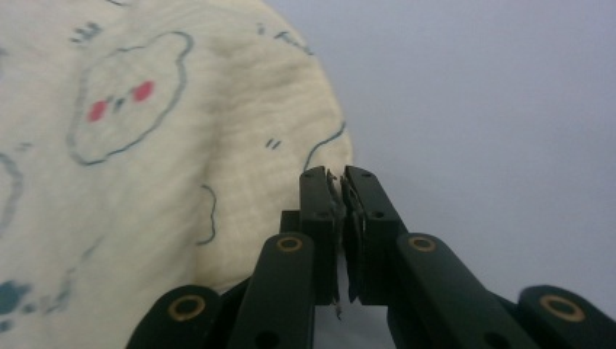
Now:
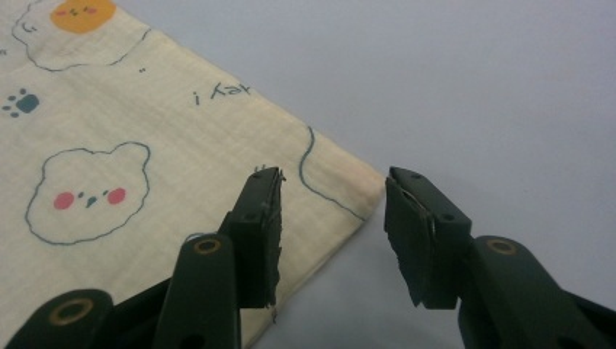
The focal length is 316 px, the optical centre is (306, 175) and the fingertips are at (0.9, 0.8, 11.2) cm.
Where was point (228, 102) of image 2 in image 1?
[290, 54]
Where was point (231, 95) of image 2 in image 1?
[294, 48]
